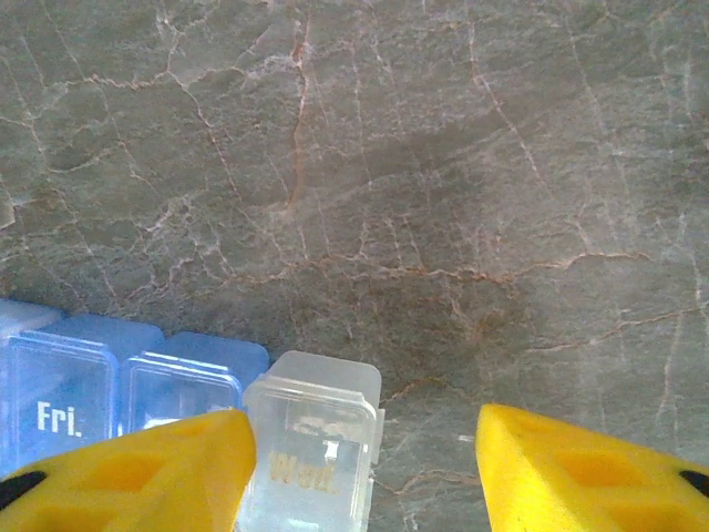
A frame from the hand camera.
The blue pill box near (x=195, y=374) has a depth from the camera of 3.6 inches.
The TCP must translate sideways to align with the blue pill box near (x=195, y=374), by 1.4 inches left.
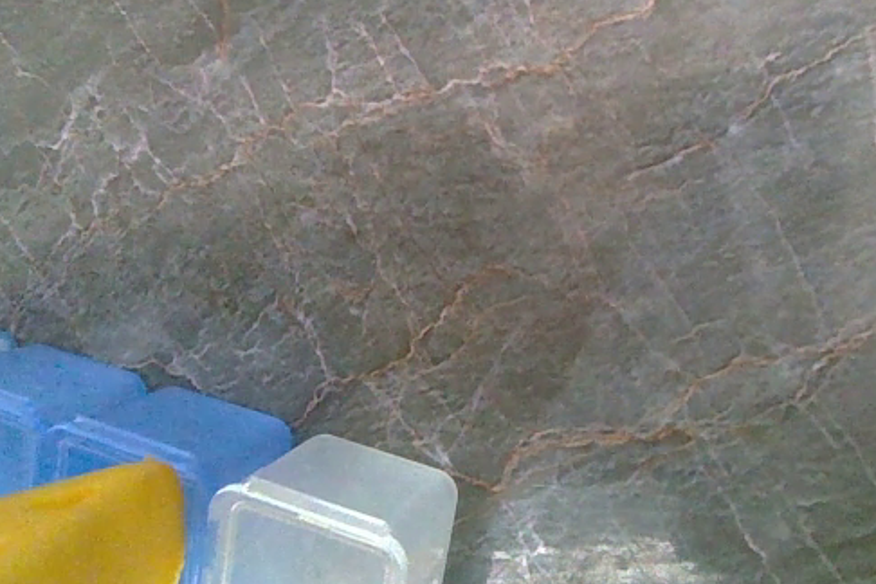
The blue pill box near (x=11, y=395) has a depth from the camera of 4.0 inches.
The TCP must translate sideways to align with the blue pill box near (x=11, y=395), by 3.0 inches left.
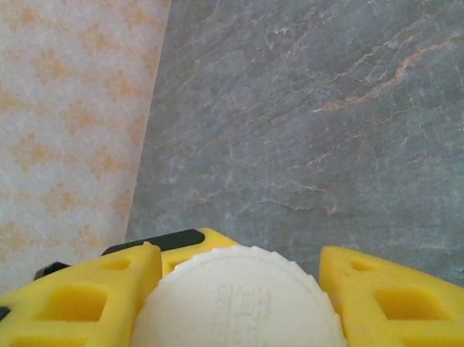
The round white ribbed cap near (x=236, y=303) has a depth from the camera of 2.9 inches.
